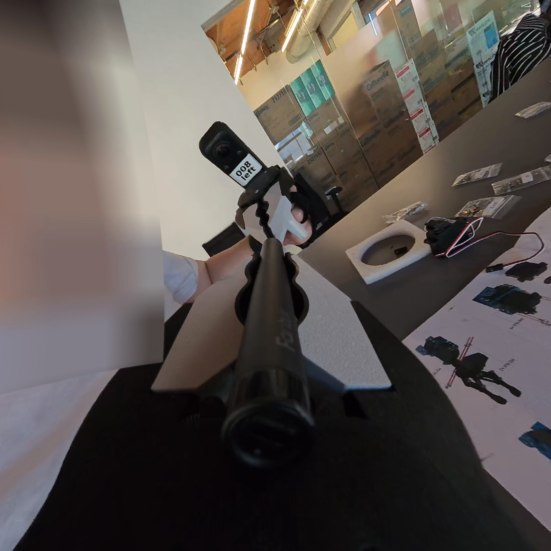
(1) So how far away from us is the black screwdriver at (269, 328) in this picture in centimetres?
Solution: Approximately 6.2 centimeters
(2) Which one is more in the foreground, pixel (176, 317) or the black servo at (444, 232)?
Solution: Pixel (176, 317)
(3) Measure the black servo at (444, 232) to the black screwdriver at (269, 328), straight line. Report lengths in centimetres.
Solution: Approximately 33.1 centimeters
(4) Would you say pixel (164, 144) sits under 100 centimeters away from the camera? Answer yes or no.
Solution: No
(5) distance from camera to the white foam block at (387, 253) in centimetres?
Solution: Approximately 39.6 centimeters
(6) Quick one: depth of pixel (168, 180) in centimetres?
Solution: Approximately 223.1 centimeters
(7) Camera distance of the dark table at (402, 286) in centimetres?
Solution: Approximately 32.3 centimeters
